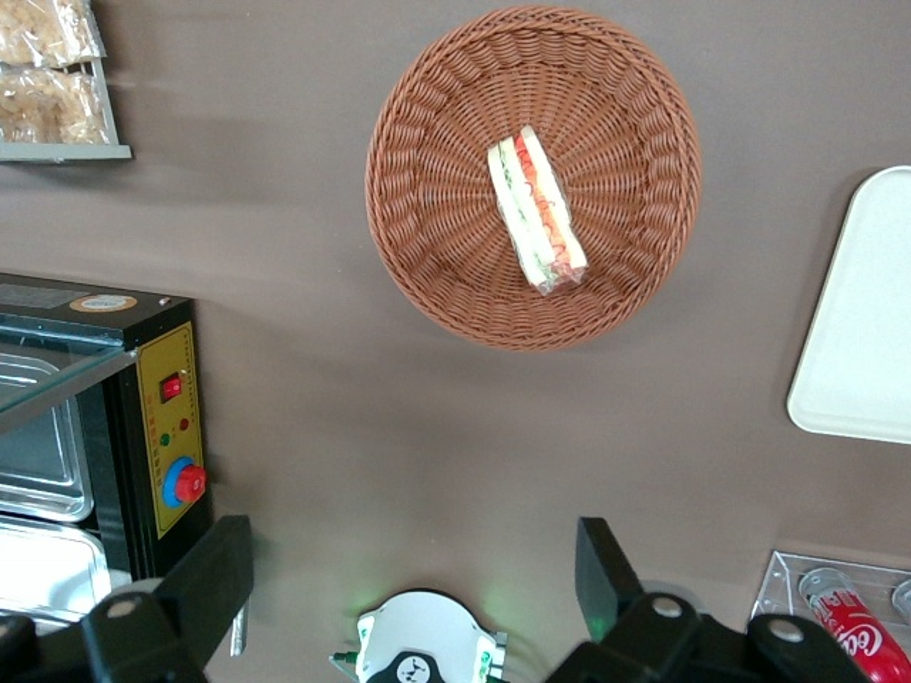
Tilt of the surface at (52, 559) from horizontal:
1°
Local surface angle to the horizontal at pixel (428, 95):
53°
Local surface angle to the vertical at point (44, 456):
87°
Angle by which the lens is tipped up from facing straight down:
21°
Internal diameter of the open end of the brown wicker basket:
27.6 centimeters
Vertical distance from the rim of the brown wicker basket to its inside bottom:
4.5 centimeters
